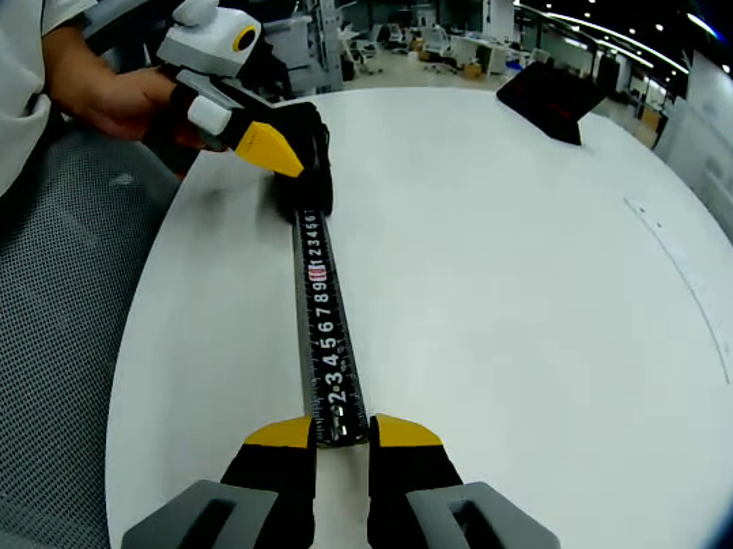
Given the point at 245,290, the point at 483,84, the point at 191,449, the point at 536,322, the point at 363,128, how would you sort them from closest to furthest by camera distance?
the point at 191,449
the point at 536,322
the point at 245,290
the point at 363,128
the point at 483,84

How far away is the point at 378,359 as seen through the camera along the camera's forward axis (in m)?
0.153

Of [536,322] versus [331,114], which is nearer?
[536,322]

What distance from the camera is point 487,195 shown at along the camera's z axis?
9.85 inches

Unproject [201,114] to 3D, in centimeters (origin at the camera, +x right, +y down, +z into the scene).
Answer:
(-11.2, -11.3, 15.4)

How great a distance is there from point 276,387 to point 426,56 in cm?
513.0

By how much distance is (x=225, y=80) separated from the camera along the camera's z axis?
0.192 meters

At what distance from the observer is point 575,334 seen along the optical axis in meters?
0.151

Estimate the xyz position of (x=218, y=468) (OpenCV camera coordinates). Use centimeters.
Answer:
(-7.6, 10.3, 11.2)

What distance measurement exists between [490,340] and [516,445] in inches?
2.50

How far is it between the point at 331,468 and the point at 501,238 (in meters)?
0.195

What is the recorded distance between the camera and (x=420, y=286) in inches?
7.18

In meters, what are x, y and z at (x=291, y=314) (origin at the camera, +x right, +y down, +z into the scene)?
(-0.046, 0.025, 0.171)

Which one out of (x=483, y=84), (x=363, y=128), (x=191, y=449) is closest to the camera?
(x=191, y=449)

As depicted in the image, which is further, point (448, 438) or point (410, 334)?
point (410, 334)

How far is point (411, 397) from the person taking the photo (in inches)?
5.44

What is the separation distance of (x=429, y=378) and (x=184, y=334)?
0.513 feet

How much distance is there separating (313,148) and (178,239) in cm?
14.6

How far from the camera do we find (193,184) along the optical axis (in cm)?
28.4

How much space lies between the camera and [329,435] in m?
0.103

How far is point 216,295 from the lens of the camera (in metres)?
0.181

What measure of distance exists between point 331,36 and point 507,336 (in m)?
1.059
